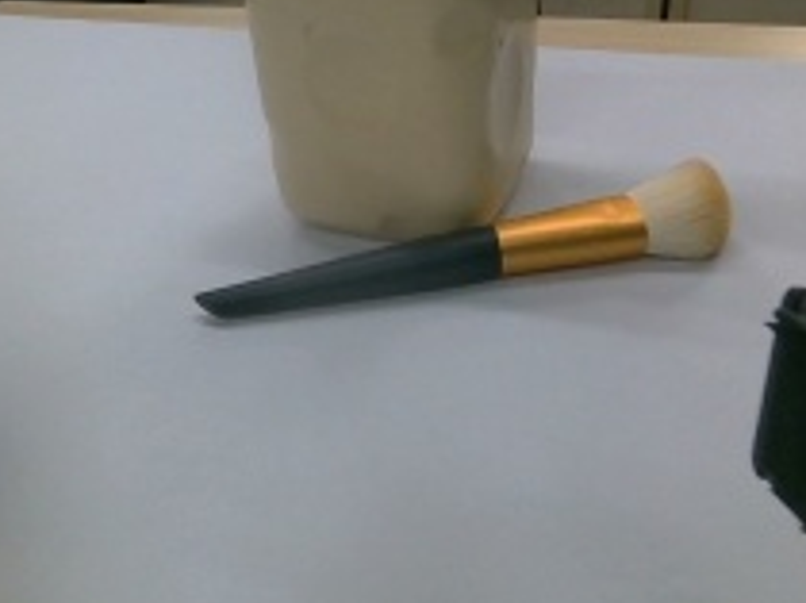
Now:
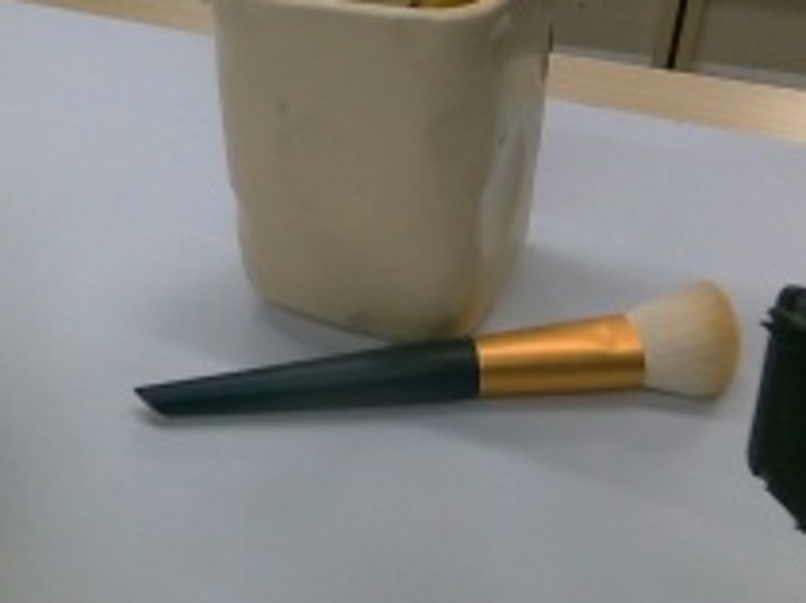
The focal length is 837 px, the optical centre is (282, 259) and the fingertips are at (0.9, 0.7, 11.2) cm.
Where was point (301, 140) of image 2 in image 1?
[325, 57]
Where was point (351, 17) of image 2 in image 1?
out of view
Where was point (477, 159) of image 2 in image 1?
[481, 54]
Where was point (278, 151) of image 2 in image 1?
[306, 71]
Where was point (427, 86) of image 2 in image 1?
out of view
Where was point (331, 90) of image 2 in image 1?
[350, 5]
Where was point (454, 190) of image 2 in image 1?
[463, 85]
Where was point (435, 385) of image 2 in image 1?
[461, 267]
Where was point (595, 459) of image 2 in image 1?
[609, 313]
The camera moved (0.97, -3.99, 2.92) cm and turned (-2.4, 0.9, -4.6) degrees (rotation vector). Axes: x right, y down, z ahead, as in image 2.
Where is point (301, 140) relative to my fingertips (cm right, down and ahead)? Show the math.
In image 1: (325, 57)
Lens distortion: small
With the camera's turn undone = (325, 57) rotated by (2.4, -0.9, 4.6) degrees = (330, 23)
Disparity in y = 23 - 140 = -117 px
Pixels from centre = 23 - 259 = -236 px
Depth = (focal length * move down - pixels from centre * move ahead) / disparity = (837 * (-3.99) - (-236) * 2.92) / (-117) = (-3339.63 - (-689.12)) / (-117) = -2650.51 / (-117) = 22.7 cm
Right of the camera = (x - centre x) * depth / focal length = (301 - 282) * 22.7 / 837 = 0.5 cm
Down from the camera = (y - centre y) * depth / focal length = (140 - 259) * 22.7 / 837 = -3.2 cm
From the fingertips = (right, down, depth) - fingertips = (0.5, -3.2, 22.7) - (0.9, 0.7, 11.2) = (-0.4, -3.9, 11.5) cm
Would the fingertips close on that exact spot? no
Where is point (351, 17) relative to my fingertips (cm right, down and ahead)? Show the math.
In image 1: out of view, so can't triangulate
Depth by eye ≈ 20.1 cm
Right of the camera = (x - centre x) * depth / focal length = (351 - 282) * 20.1 / 837 = 1.7 cm
Down from the camera = (y - centre y) * depth / focal length = (17 - 259) * 20.1 / 837 = -5.8 cm
From the fingertips = (right, down, depth) - fingertips = (1.7, -5.8, 20.1) - (0.9, 0.7, 11.2) = (0.8, -6.5, 8.9) cm
Would the fingertips close on that exact spot? no
